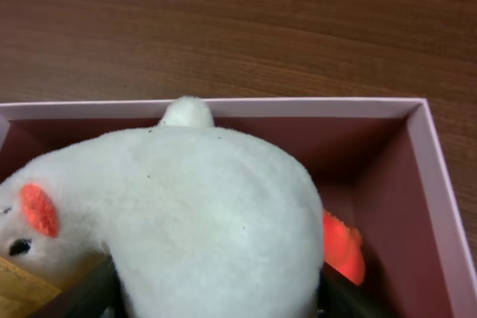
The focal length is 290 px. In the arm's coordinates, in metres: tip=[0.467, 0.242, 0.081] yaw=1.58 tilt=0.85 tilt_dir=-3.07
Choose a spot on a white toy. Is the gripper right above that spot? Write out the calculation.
White toy: at (179, 195)
Going straight down, the gripper lands at: (220, 263)
Gap right in the picture: about -0.008 m
Gap up in the picture: about 0.014 m
Picture right, in the arm's axes = (cos(yaw), sin(yaw)) = (cos(1.58), sin(1.58)) = (-0.009, 1.000)
Picture up, in the arm's axes = (-sin(yaw), cos(yaw)) = (-1.000, -0.009)
Move = gap right * picture right + gap up * picture up = -0.008 * (-0.009, 1.000) + 0.014 * (-1.000, -0.009) = (-0.014, -0.008) m
New position = tip + move = (0.467, 0.242) + (-0.014, -0.008) = (0.453, 0.234) m
Distance to move = sqrt((-0.014)^2 + (-0.008)^2) = 0.016 m
Lined up (within 0.02 m)? 0.016 < 0.02, so yes
